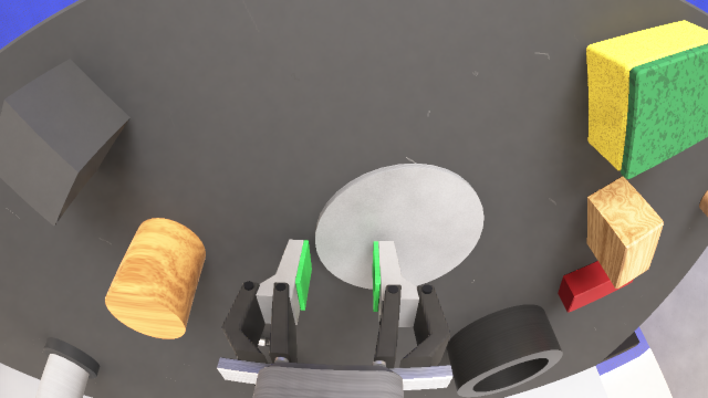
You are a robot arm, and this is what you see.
Which of the block @ x=56, y=137 and the coaster @ x=402, y=215 is at the greater distance from the camera?
I think the coaster.
How far away does the sponge @ x=648, y=95 sit from the point where this was shot (inches)?
About 3.5 inches from the camera.
what depth is the cylinder @ x=157, y=279 at
Give it in inches.
5.3 inches or so.
Which has the lower depth value, point x=451, y=314 or point x=497, y=192?
That would be point x=497, y=192.
